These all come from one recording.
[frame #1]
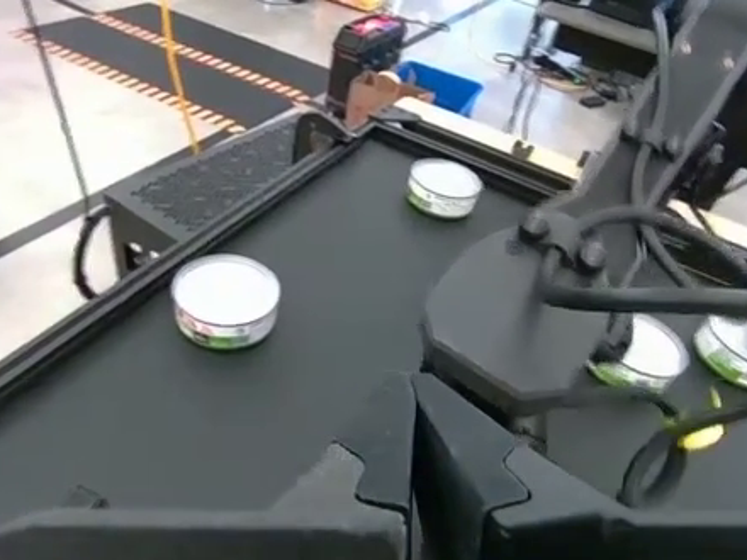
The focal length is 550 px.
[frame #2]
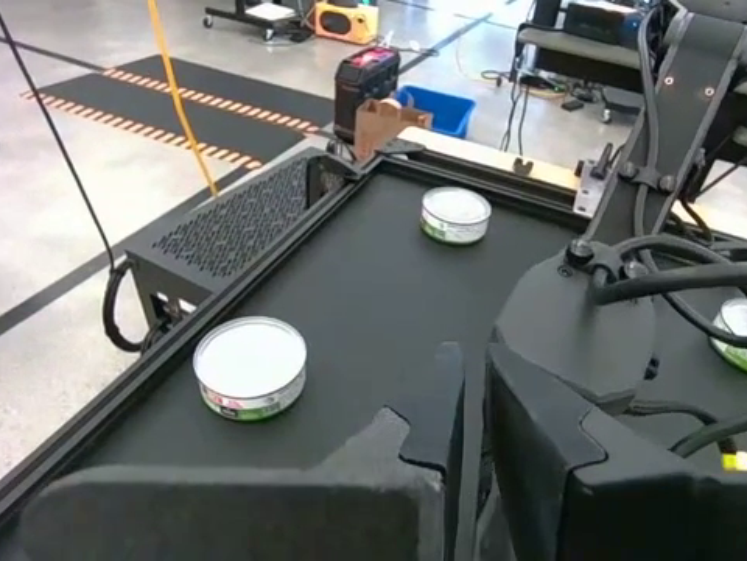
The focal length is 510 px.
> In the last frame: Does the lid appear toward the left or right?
left
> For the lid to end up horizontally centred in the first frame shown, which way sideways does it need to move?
right
